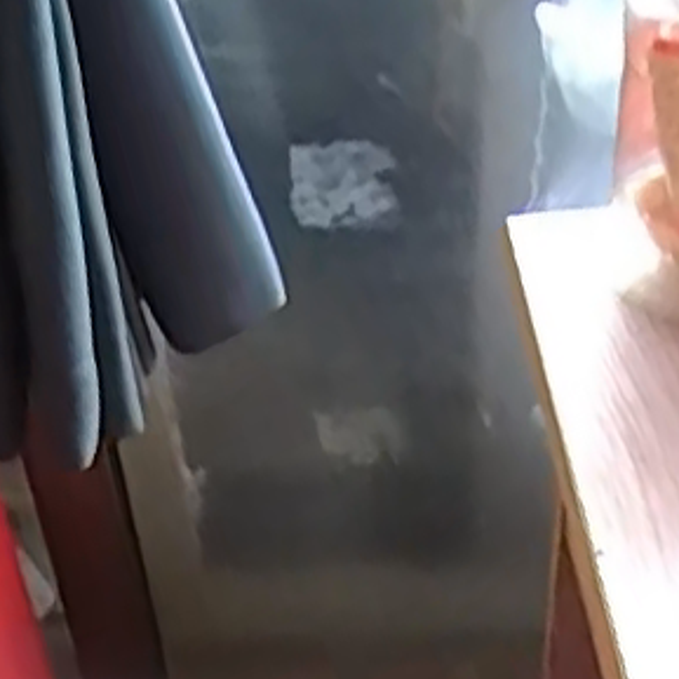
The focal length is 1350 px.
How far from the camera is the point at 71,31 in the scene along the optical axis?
54.4 cm

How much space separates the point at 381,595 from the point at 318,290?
313mm

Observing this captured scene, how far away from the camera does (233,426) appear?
139.3 cm

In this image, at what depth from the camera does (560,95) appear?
1.029 meters

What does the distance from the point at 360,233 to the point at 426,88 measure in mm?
190

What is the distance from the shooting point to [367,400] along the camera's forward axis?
1.451 metres

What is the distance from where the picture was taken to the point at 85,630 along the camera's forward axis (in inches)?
39.79

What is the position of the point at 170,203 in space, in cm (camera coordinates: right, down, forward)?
(-8.5, -6.7, 68.2)

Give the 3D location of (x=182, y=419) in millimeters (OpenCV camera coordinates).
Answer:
(-158, 80, 1348)

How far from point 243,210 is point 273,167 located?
0.524m

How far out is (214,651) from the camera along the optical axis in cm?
135.6

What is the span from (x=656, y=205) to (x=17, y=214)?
30.5 cm

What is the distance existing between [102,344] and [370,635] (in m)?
0.769

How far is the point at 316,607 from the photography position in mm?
1363

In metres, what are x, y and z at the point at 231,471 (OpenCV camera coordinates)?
(-0.115, 0.140, 1.427)

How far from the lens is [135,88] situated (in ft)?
1.985

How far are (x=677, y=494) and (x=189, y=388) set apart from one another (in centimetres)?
84.9

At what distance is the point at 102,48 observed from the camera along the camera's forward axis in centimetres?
57.5
